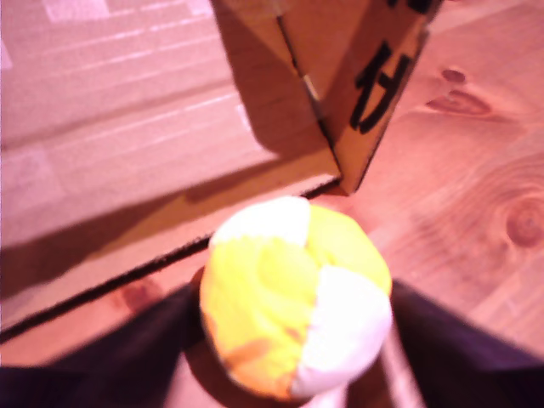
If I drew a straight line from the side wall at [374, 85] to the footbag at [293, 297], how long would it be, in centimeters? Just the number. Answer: 7.9
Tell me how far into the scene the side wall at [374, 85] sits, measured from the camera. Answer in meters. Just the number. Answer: 0.133
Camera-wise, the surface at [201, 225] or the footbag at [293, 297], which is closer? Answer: footbag at [293, 297]
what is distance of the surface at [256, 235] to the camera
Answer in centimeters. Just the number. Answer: 10.7
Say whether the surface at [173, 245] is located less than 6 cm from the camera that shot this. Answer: nope
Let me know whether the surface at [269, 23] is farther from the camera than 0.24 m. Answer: nope
